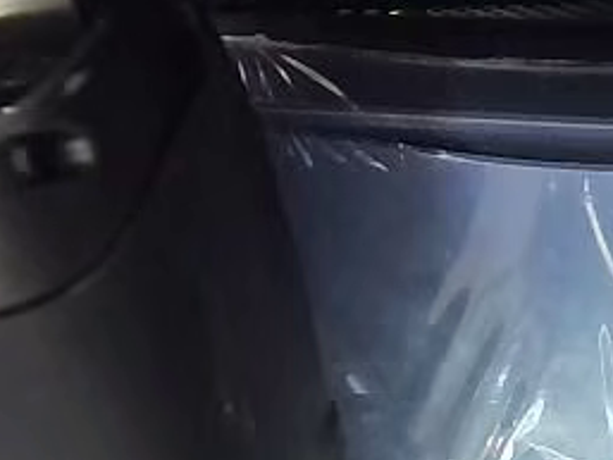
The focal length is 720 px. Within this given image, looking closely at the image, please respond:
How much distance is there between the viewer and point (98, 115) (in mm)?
45

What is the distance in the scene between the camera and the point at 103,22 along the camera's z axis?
0.151 feet

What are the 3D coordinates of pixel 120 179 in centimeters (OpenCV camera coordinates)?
(-1.2, -0.3, 4.6)

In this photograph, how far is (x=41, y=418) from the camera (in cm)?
4.7

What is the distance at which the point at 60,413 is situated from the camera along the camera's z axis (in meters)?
0.047

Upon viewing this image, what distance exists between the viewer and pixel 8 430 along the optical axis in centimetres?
4.7

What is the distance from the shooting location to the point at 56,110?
43mm

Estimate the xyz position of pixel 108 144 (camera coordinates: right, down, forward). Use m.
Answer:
(-0.012, -0.005, 0.045)

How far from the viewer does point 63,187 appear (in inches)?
1.74

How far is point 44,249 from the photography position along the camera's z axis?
44 mm

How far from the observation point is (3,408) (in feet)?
0.154
